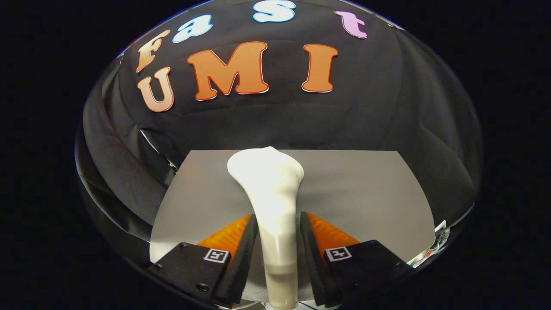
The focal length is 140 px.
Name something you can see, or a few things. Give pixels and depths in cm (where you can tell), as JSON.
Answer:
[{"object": "white garment steamer", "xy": [271, 193]}, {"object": "flat grey sheet", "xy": [366, 198], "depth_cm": 22.2}]

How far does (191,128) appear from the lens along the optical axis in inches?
28.95

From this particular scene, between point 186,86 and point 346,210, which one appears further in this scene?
point 186,86

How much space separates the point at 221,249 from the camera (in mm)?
73

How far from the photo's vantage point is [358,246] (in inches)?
2.52

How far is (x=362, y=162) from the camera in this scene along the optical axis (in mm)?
290

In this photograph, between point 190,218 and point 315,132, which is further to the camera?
point 315,132

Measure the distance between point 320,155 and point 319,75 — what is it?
2.006ft

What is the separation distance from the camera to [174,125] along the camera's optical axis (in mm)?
696

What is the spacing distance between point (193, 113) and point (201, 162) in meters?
0.579

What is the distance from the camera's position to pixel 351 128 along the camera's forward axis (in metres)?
0.878

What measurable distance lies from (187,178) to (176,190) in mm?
38

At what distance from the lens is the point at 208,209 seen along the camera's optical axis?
19.7cm

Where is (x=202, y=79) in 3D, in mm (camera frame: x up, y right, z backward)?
(473, -393, -522)

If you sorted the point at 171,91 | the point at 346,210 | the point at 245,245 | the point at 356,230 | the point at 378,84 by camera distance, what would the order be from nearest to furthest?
the point at 245,245 < the point at 356,230 < the point at 346,210 < the point at 171,91 < the point at 378,84

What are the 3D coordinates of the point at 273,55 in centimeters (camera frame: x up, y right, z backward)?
(58.9, -2.5, -49.8)

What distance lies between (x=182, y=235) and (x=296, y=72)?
82.5 centimetres

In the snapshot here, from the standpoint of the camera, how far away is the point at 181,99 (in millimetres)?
575
